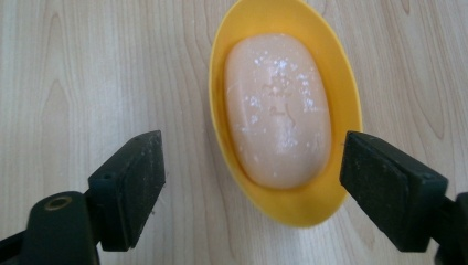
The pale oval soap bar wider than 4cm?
Yes.

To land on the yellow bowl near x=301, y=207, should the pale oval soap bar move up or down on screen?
Down.

